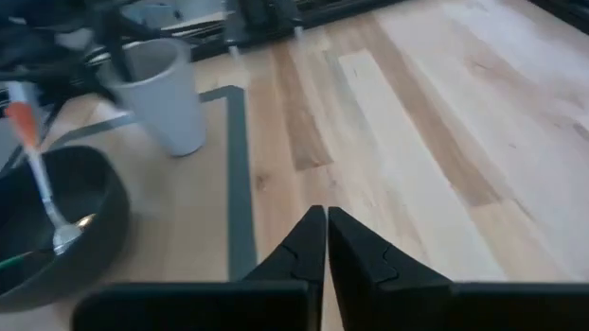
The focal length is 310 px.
The camera sees the orange-handled utensil at (x=27, y=127) at a depth of 30.1 centimeters.
Along the camera's viewing axis, the white cup at (x=169, y=89) is 29.7 centimeters out.
The segment joining the orange-handled utensil at (x=27, y=127) and the white cup at (x=169, y=89) has a length of 14.6 centimeters.
